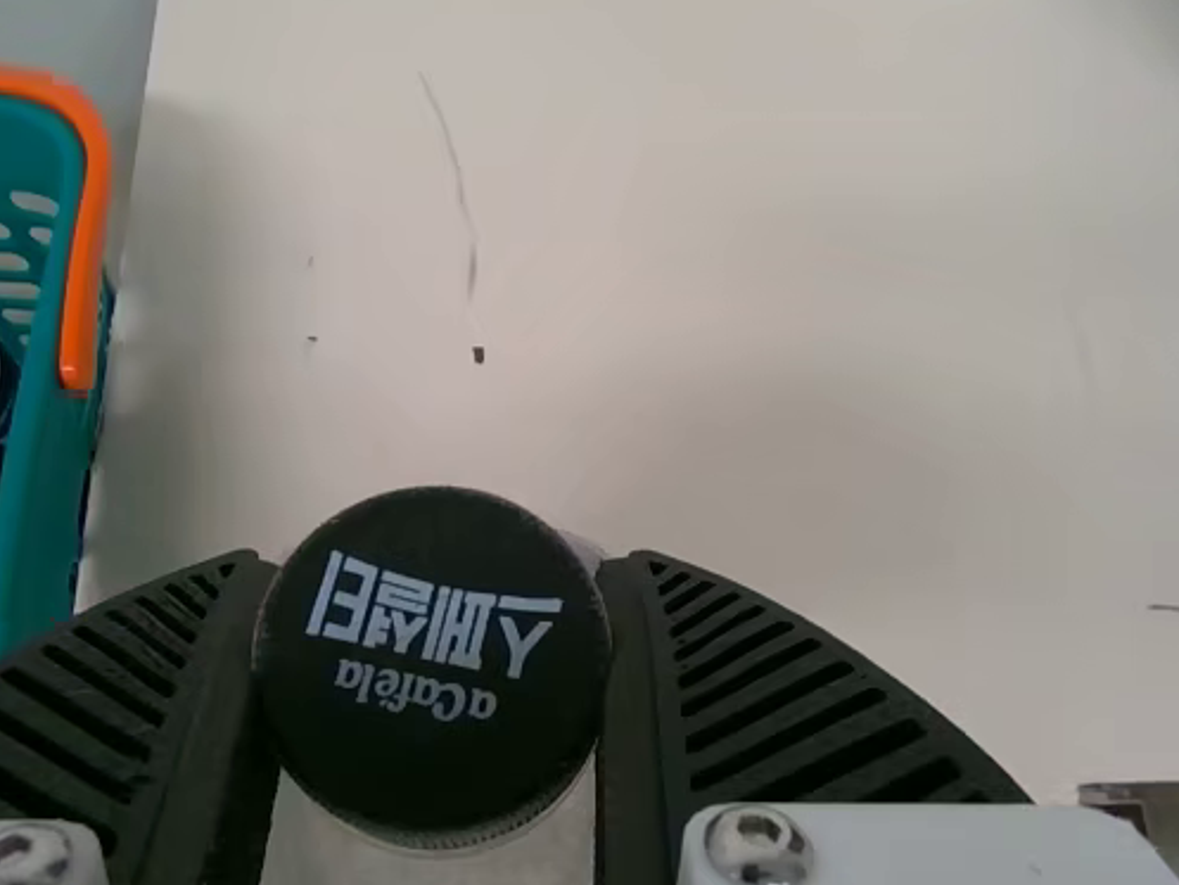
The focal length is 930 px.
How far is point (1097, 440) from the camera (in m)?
0.338
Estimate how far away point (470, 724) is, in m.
0.098
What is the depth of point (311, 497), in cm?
31.0
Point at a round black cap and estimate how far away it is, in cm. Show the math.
Location: (432, 637)
Endpoints: (398, 838), (462, 490)
Apparent size = √((462 − 398)² + (838 − 490)²) = 354 px
Actual size ≈ 3.9 cm
Depth = focal length × actual size ÷ apparent size = 930 × 3.9 ÷ 354 = 10.2 cm
